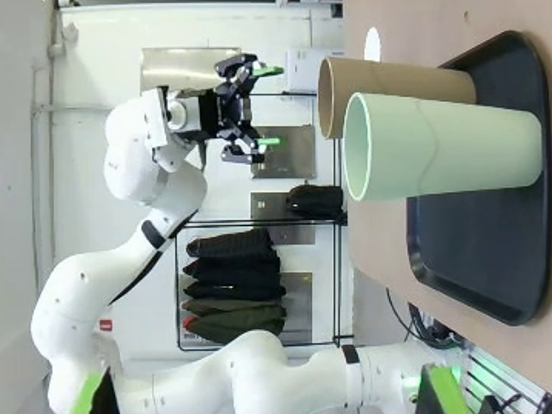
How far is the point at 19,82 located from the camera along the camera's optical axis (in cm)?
388.4

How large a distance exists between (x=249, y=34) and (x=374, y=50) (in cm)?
375.3

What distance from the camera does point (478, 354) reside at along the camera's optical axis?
2.740ft

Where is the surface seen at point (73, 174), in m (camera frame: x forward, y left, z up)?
(4.470, 1.696, 0.277)

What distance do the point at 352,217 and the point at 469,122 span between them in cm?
70.1

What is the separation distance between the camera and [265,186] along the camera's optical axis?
13.824ft

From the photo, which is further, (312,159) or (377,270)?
(312,159)

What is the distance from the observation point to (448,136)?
1.342 feet

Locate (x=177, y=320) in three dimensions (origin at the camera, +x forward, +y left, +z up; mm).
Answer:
(4254, 765, -887)

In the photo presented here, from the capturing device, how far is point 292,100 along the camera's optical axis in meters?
4.401

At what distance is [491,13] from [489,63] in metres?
0.052

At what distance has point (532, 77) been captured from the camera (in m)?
0.438

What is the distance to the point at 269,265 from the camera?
388.1 centimetres

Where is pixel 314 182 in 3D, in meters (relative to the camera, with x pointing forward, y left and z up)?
(4.393, -0.303, 0.194)

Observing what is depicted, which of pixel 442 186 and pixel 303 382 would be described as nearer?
pixel 442 186

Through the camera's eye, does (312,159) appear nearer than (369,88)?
No

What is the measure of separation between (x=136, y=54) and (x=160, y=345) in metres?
2.381

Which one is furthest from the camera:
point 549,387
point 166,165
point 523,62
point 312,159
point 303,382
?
point 312,159

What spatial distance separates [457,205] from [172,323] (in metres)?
3.890

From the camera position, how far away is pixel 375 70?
1.772 feet

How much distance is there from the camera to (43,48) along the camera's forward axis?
13.996ft

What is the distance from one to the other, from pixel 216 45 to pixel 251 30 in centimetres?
32.0

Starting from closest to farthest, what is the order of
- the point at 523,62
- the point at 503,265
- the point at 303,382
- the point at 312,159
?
the point at 523,62
the point at 503,265
the point at 303,382
the point at 312,159
